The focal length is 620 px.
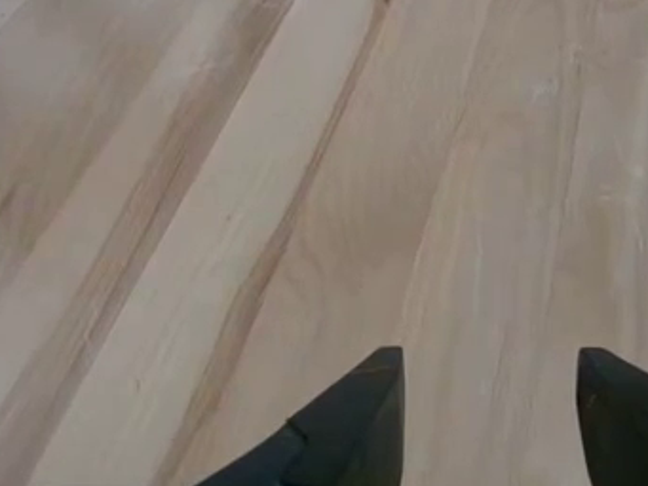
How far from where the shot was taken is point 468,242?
0.682 ft

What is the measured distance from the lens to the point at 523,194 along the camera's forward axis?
214mm

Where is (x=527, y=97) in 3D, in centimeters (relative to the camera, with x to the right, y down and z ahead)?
(8.2, -5.9, 24.1)

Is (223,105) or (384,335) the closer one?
(384,335)

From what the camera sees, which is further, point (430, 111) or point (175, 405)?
point (430, 111)

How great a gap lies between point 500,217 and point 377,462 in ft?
0.49

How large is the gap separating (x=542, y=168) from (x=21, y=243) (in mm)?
196

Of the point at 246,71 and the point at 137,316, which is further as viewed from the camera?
the point at 246,71

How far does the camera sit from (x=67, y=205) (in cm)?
25.6

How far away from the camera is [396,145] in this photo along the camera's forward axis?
24.0 centimetres

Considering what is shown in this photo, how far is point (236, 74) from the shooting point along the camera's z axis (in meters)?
0.28

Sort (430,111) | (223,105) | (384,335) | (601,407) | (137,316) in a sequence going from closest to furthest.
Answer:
(601,407)
(384,335)
(137,316)
(430,111)
(223,105)

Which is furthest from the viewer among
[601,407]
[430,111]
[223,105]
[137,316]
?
[223,105]

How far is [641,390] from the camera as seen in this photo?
79 millimetres

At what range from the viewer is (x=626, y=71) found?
0.782 ft

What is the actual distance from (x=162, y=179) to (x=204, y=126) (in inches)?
1.17

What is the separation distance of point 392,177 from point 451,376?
0.272 feet

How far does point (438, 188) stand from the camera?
0.734ft

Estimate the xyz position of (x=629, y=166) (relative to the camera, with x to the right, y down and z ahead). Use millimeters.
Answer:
(113, -29, 211)

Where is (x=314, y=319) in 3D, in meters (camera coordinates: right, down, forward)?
(-0.002, 0.025, 0.204)

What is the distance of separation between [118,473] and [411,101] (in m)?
0.17

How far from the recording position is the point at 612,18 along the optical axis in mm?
258

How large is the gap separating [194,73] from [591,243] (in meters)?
0.19
